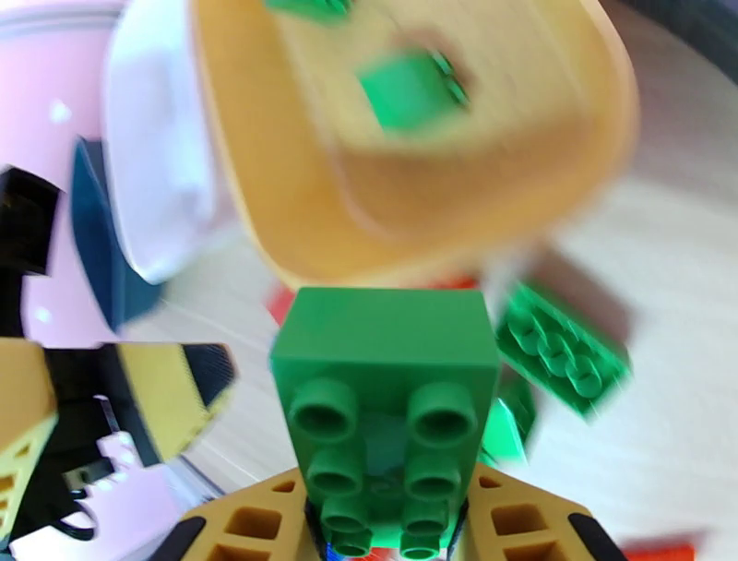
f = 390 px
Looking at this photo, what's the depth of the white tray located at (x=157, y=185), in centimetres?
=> 29.1 centimetres from the camera.
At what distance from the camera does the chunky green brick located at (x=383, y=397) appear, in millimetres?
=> 53 millimetres.
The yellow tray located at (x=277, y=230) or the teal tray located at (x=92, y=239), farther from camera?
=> the teal tray
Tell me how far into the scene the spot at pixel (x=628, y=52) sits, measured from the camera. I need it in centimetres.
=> It's about 11.4 centimetres away.
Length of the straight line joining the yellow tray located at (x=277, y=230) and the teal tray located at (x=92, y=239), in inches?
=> It's about 17.1 inches.
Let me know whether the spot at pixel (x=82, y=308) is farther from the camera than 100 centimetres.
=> no
